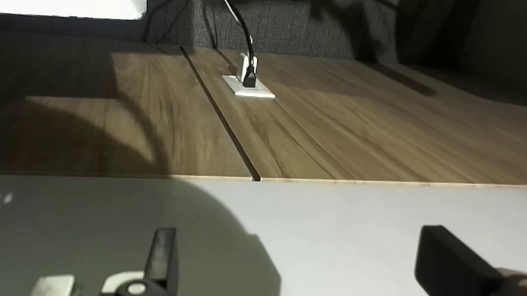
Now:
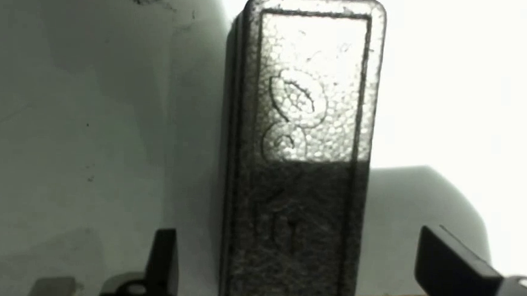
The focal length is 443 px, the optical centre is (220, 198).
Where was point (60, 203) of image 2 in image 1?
out of view
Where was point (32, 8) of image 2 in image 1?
out of view
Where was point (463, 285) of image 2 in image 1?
on the gripper
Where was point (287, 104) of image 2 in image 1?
out of view
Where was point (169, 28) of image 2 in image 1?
out of view
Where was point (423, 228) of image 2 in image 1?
on the gripper
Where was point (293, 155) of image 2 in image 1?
out of view
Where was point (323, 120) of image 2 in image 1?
out of view
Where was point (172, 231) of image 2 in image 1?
on the gripper
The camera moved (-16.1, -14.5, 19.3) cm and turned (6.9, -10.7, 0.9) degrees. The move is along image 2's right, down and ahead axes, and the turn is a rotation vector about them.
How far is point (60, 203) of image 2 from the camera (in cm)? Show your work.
Same point in image 1: out of view, so can't triangulate
Estimated depth: about 19.2 cm
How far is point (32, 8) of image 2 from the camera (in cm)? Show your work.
Same point in image 1: out of view, so can't triangulate
Estimated depth: about 17.5 cm
